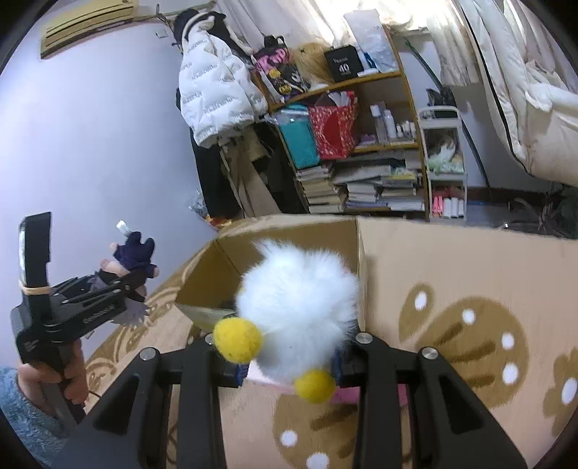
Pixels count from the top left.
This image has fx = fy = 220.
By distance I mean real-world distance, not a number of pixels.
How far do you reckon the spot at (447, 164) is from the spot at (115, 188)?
Best guess: 166.9 centimetres.
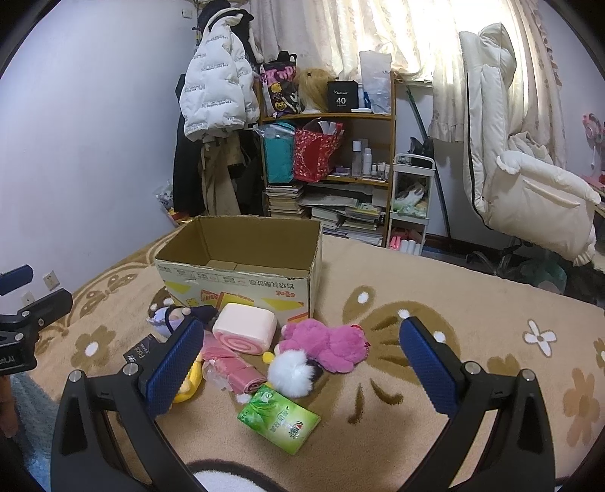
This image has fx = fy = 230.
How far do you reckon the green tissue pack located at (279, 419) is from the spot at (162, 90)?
Best guess: 164.5 centimetres.
